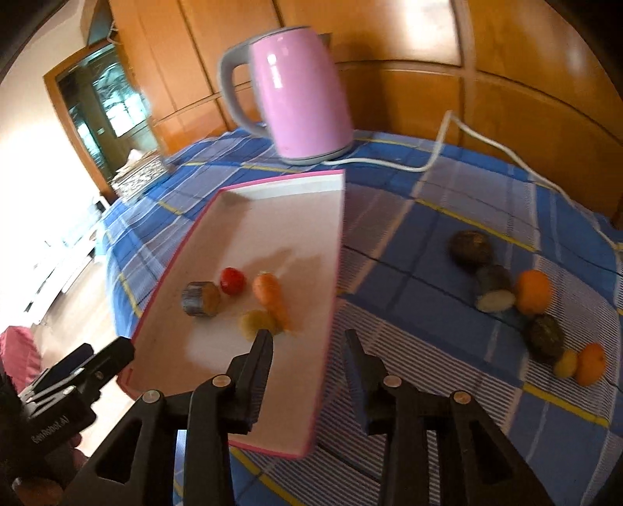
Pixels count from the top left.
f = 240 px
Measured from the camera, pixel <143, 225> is forty-two centimetres away.
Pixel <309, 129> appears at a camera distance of thirty-three centimetres.
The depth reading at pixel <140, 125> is two hundred eighty-two centimetres.
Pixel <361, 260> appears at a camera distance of twenty-two centimetres.
